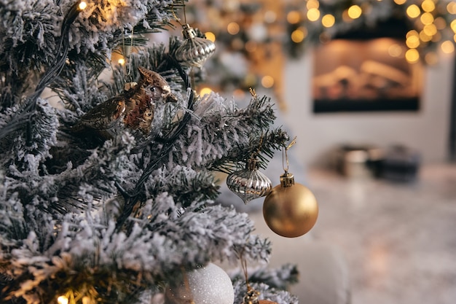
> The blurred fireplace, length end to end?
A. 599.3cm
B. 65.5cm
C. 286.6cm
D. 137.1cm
B. 65.5cm
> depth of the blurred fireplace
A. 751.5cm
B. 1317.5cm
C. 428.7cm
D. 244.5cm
C. 428.7cm
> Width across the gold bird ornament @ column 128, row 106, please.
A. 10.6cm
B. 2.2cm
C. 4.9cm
C. 4.9cm
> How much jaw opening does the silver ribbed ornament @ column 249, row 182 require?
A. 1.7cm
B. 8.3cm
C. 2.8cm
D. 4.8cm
D. 4.8cm
